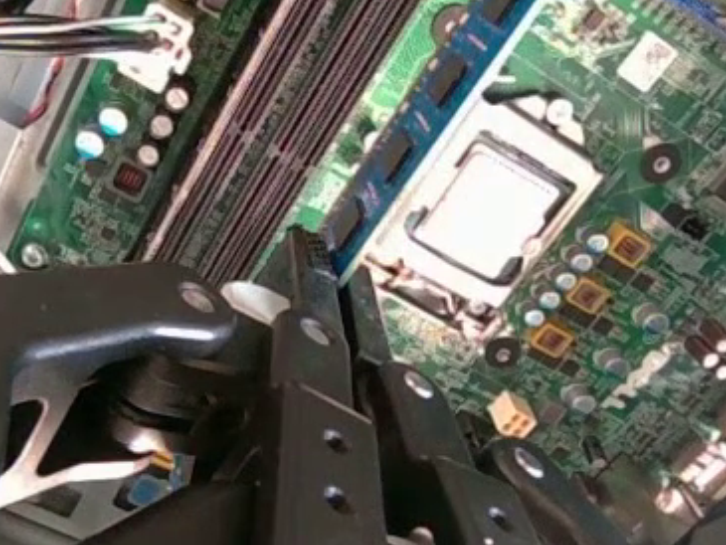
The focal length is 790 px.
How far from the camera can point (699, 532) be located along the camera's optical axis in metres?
0.240

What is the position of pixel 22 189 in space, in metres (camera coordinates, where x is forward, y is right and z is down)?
(0.234, -0.104, -0.026)

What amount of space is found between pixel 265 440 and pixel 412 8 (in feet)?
0.500

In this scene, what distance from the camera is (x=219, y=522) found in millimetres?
83

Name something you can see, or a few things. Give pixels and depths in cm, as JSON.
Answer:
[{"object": "bluish-green ram", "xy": [430, 76], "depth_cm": 16.9}]

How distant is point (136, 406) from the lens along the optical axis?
0.357 ft

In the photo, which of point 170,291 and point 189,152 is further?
point 189,152

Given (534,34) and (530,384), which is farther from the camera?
(530,384)

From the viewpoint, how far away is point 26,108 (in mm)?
228

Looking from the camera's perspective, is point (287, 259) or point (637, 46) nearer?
point (287, 259)

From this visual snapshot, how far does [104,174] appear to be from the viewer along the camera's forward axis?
0.745 feet

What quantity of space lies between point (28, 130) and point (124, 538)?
18.5 centimetres

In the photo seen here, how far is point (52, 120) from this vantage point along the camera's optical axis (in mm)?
227

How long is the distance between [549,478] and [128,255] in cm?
15.5

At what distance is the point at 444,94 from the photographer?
0.161 metres

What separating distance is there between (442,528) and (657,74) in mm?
177

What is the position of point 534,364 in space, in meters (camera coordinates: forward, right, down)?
(0.270, 0.056, 0.031)

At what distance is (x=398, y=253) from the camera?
0.243m
